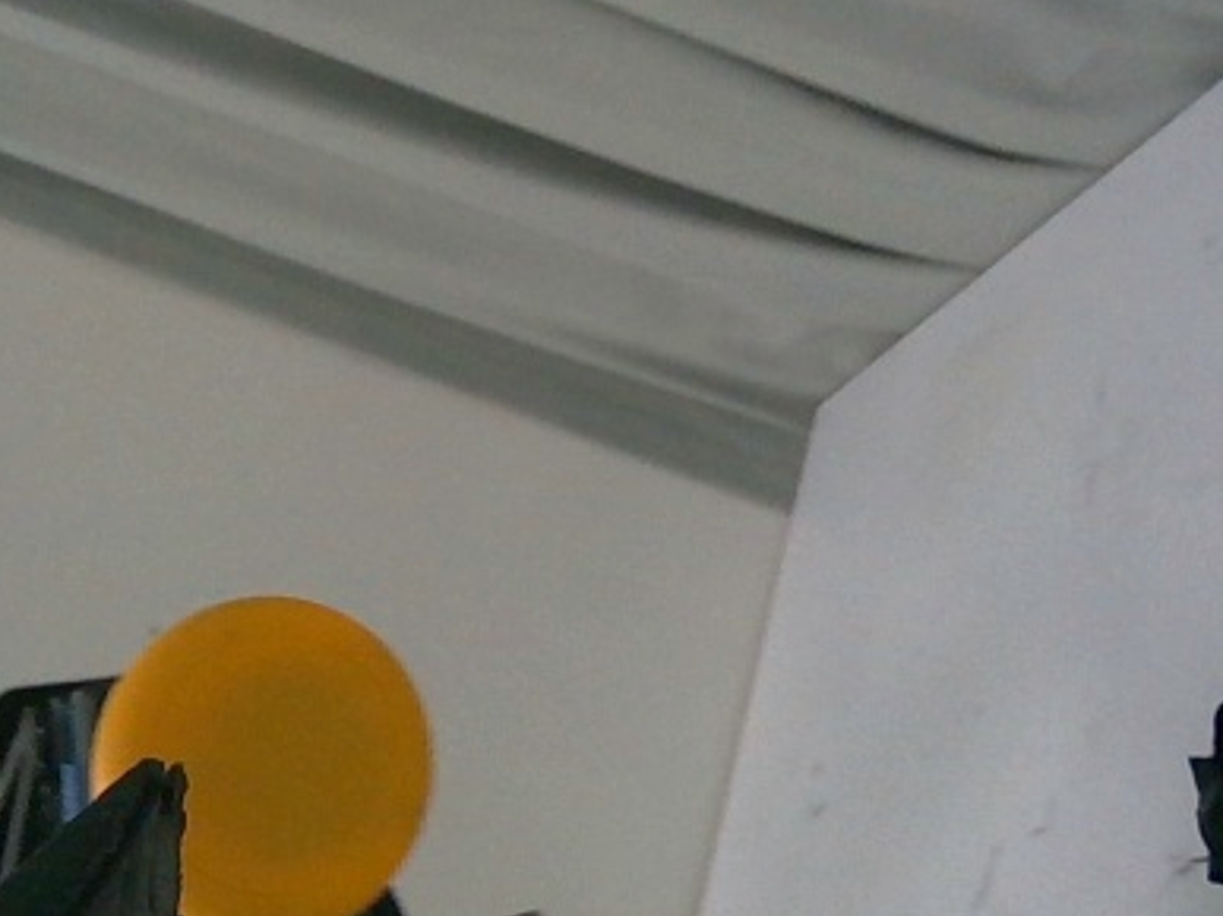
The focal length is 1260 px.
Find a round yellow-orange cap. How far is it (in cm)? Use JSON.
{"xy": [282, 705], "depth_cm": 14.2}
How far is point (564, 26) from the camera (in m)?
0.607
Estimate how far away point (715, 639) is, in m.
0.930
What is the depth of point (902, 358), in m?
0.841
